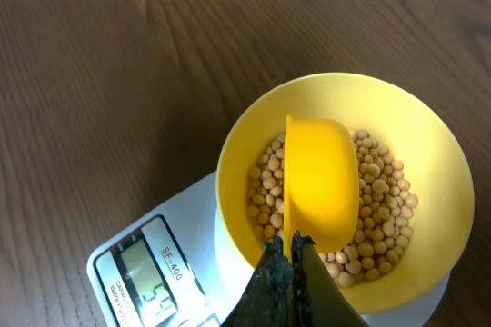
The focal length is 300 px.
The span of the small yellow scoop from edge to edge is 29 mm.
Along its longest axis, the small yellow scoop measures 54 mm.
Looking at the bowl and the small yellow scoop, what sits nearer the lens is the small yellow scoop.
